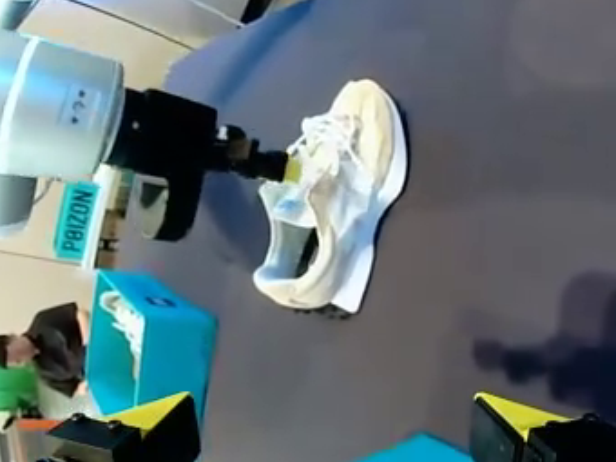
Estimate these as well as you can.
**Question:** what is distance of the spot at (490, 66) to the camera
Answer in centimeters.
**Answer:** 37.8

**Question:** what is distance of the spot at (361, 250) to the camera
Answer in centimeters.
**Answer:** 42.5

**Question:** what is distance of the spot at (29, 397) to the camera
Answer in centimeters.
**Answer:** 408.4

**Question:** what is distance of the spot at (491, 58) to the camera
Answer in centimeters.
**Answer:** 37.7

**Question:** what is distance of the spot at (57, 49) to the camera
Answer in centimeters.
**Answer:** 19.6

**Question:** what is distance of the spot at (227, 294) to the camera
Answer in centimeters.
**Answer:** 64.3

